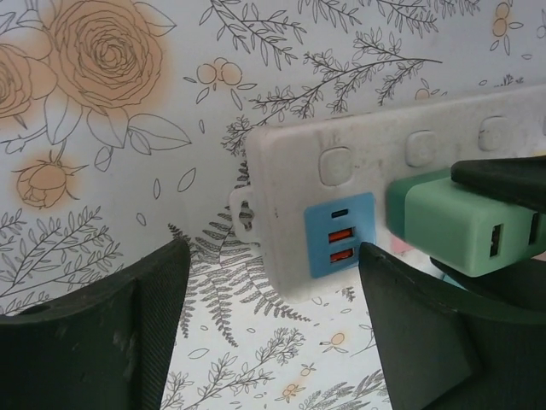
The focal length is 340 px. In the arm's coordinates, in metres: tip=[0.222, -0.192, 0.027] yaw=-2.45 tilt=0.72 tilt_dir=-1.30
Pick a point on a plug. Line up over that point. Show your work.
Plug: at (476, 234)
Going straight down, the gripper lands at: (272, 247)
Offset right in the picture ~ 0.052 m
Offset up in the picture ~ 0.017 m
Picture right, in the arm's axes = (cos(yaw), sin(yaw)) = (cos(-2.45), sin(-2.45)) = (-0.770, -0.638)
Picture up, in the arm's axes = (-sin(yaw), cos(yaw)) = (0.638, -0.770)
Move = offset right * picture right + offset up * picture up = 0.052 * (-0.770, -0.638) + 0.017 * (0.638, -0.770) = (-0.029, -0.046) m
New position = tip + move = (0.222, -0.192) + (-0.029, -0.046) = (0.193, -0.238) m
Length of the move = sqrt((-0.029)**2 + (-0.046)**2) = 0.054 m
Lined up before moving (within 0.02 m)? 0.054 >= 0.02, so no
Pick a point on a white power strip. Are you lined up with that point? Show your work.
White power strip: at (378, 149)
Going straight down, the gripper lands at: (272, 247)
Offset right in the picture ~ 0.043 m
Offset up in the picture ~ 0.042 m
Picture right, in the arm's axes = (cos(yaw), sin(yaw)) = (cos(-2.45), sin(-2.45)) = (-0.770, -0.638)
Picture up, in the arm's axes = (-sin(yaw), cos(yaw)) = (0.638, -0.770)
Move = offset right * picture right + offset up * picture up = 0.043 * (-0.770, -0.638) + 0.042 * (0.638, -0.770) = (-0.006, -0.060) m
New position = tip + move = (0.222, -0.192) + (-0.006, -0.060) = (0.216, -0.252) m
Length of the move = sqrt((-0.006)**2 + (-0.060)**2) = 0.060 m
Lined up (within 0.02 m)? 0.060 >= 0.02, so no
